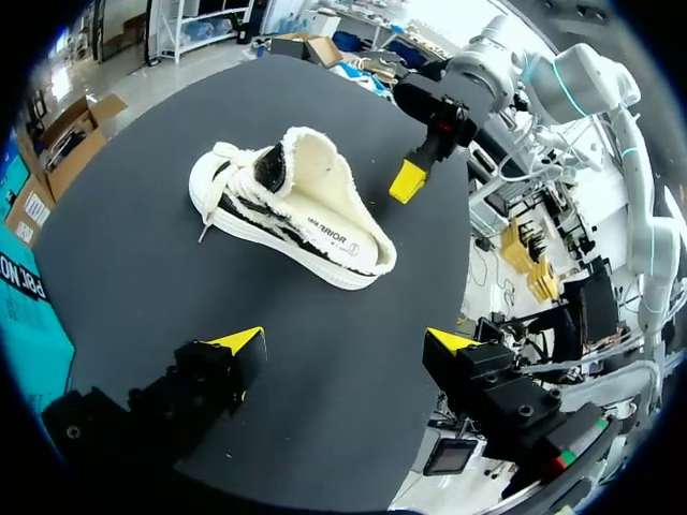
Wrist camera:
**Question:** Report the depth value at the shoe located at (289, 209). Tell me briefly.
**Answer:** Around 17 centimetres.

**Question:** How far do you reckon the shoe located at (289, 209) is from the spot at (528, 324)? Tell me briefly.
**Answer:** roughly 214 centimetres

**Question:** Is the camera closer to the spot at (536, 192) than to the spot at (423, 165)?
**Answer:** No

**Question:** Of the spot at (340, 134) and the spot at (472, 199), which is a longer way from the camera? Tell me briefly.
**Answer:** The spot at (472, 199) lies farther out.

